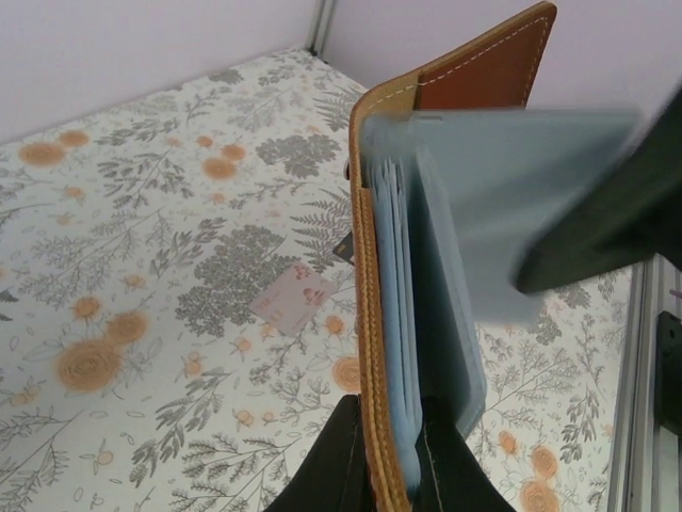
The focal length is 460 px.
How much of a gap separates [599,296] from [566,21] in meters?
0.42

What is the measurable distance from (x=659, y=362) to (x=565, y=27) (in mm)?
509

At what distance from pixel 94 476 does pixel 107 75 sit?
0.45m

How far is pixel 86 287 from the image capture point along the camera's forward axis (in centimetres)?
42.8

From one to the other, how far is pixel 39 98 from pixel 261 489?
1.534 ft

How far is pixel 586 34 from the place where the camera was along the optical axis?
0.67 metres

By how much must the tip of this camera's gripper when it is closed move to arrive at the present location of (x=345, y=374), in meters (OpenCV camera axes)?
(-0.005, 0.077, 0.340)

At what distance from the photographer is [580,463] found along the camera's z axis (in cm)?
43.4

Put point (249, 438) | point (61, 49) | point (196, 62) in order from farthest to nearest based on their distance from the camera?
point (196, 62) > point (61, 49) > point (249, 438)

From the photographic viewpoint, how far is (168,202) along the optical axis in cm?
52.2

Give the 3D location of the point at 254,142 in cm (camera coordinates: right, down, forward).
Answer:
(-11.6, -15.3, 63.3)

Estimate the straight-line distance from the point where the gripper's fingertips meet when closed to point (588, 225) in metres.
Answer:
0.06

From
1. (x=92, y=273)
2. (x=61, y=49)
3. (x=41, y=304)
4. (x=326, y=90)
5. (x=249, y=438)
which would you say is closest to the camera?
(x=249, y=438)

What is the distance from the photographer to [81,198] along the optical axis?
49.3 centimetres

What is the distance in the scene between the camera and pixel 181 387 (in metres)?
0.39

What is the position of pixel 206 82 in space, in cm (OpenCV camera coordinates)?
(-19.7, -25.5, 69.7)

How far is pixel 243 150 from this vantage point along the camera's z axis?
0.61m

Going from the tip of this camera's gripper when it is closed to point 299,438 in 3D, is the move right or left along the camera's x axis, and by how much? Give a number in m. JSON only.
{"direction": "left", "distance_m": 0.044}

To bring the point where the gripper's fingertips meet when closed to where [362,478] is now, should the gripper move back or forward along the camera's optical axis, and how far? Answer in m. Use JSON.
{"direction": "back", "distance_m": 0.027}

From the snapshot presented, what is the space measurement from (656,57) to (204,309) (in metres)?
0.71

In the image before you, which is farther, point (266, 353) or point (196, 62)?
point (196, 62)

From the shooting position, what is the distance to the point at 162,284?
1.475ft

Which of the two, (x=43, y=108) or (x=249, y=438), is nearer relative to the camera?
(x=249, y=438)

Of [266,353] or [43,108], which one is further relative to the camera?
[43,108]

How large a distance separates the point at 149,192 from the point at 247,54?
366mm

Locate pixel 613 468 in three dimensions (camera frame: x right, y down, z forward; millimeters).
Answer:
(274, 215, 439)

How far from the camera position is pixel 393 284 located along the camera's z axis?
77 mm
